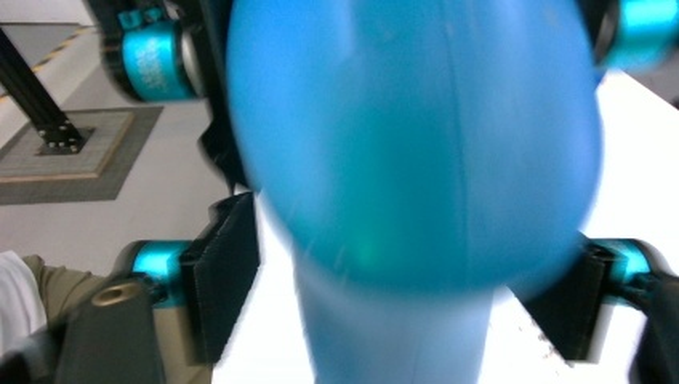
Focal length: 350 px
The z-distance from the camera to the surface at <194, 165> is 123.5 cm.
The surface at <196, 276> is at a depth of 6.5 cm.
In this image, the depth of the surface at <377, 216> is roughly 5.2 cm.
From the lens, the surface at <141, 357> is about 4.6 cm away.
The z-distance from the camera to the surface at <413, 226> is 5.1 cm.
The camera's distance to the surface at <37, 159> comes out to 120.0 cm.
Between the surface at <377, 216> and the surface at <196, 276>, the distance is 3.7 cm.
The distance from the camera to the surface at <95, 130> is 132.3 cm.
